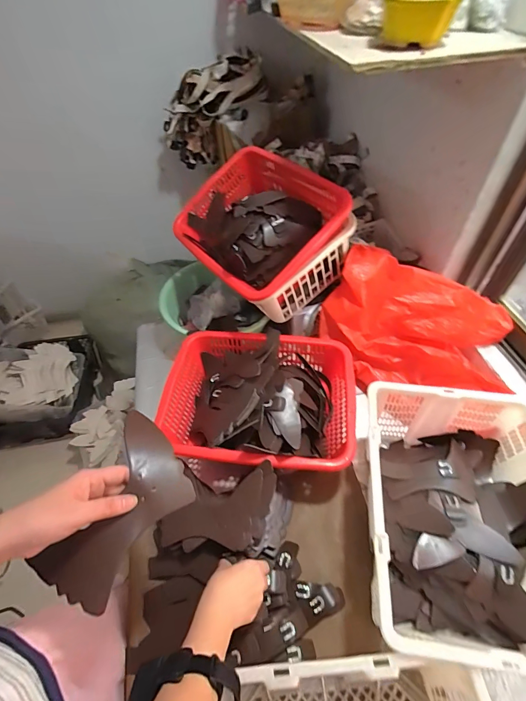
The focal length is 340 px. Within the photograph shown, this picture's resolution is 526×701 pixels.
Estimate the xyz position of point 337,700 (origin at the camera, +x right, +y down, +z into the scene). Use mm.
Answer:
(110, 517, 505)

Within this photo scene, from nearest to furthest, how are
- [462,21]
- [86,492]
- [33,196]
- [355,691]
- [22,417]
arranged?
[86,492] → [355,691] → [462,21] → [22,417] → [33,196]

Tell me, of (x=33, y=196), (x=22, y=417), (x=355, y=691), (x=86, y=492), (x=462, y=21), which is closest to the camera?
(x=86, y=492)

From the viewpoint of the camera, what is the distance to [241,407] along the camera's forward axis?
0.681 m

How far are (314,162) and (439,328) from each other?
755 millimetres

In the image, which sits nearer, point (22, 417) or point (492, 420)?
point (492, 420)

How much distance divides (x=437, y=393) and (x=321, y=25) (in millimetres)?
740

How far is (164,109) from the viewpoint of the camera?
1.272 meters

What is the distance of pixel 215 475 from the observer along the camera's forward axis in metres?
0.729

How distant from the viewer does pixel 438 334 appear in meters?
0.781

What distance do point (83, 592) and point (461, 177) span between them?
37.18 inches

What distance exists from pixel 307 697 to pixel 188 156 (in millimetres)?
1607

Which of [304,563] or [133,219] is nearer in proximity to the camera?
[304,563]

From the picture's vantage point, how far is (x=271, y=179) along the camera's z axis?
2.937 ft

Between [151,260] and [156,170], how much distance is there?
49.2 cm

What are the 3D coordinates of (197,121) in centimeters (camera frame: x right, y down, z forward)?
(-23.5, -81.8, 122.6)

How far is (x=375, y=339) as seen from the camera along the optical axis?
2.723 ft

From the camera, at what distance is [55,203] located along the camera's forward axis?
1725 mm

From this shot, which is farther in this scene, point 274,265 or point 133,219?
point 133,219

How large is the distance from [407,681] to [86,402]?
64.48 inches

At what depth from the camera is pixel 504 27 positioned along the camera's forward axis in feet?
1.813

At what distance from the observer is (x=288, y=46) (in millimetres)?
1035

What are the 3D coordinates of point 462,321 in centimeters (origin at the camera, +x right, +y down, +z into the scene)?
(44.0, -6.4, 75.1)
